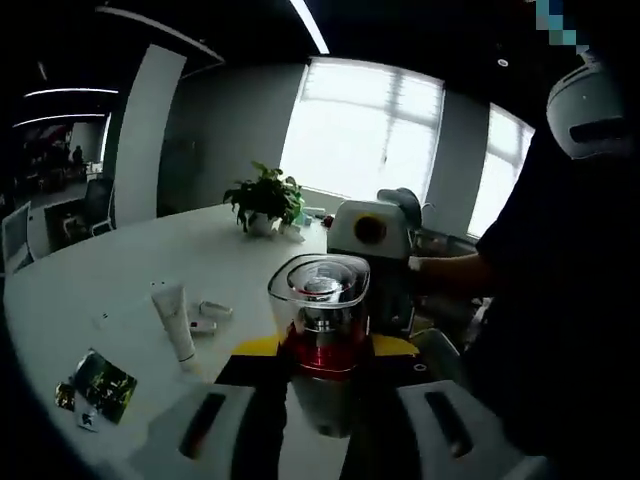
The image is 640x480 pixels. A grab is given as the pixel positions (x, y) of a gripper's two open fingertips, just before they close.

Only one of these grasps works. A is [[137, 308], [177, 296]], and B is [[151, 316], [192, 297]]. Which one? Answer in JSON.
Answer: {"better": "B", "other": "slips"}

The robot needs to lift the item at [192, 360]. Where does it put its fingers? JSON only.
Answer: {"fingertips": [[151, 315], [189, 294]]}

